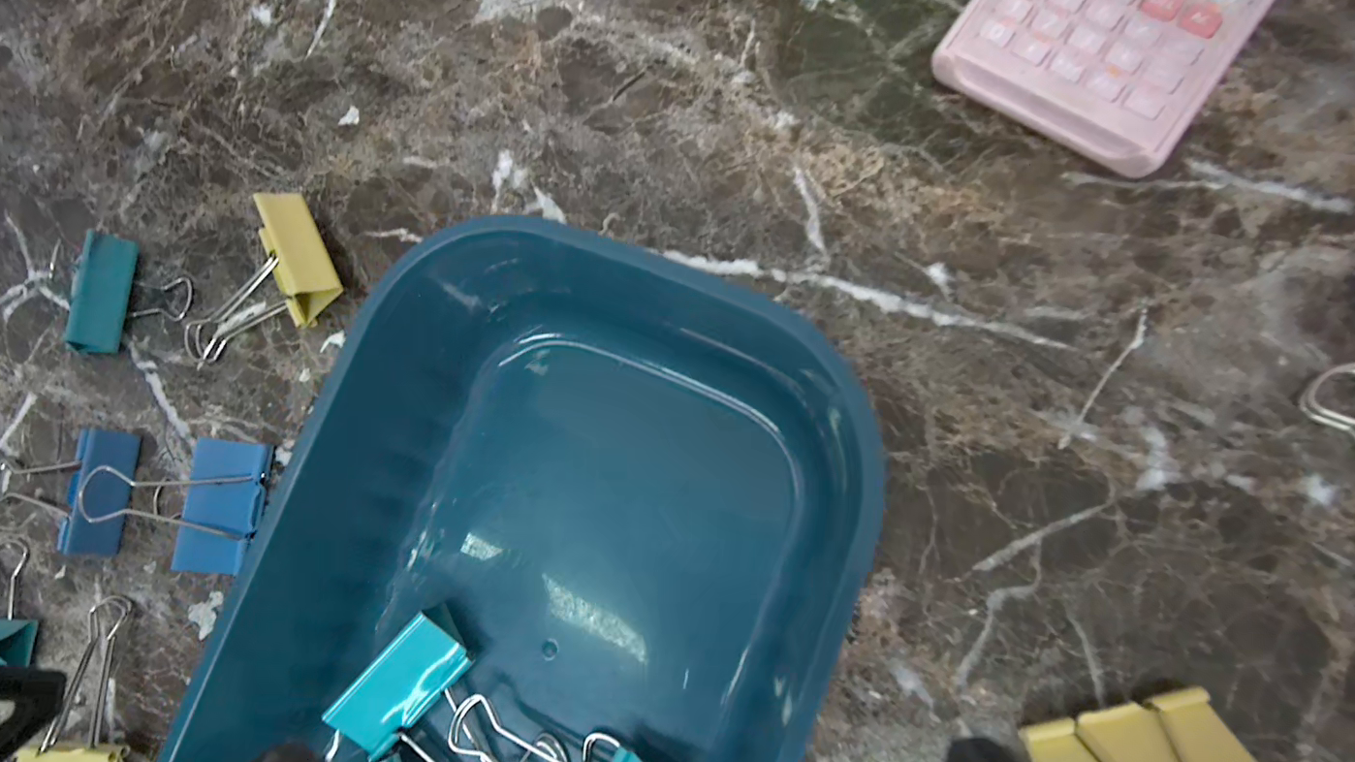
Along its longest axis, the blue clip @ (424, 661) measures five centimetres.
In camera coordinates, the blue clip @ (424, 661) has a depth of twenty-three centimetres.
